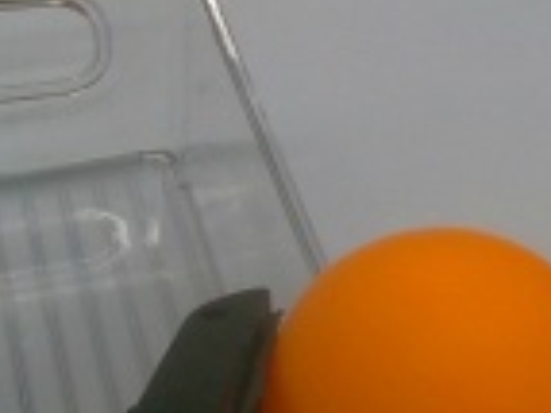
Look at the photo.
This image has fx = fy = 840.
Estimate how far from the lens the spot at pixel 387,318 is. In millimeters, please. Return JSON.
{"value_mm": 71}
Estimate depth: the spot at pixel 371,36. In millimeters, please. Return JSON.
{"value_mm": 317}
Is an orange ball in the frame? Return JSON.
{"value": true}
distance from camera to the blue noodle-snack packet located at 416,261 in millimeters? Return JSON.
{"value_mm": null}
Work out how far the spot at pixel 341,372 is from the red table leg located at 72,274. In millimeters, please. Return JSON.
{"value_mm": null}
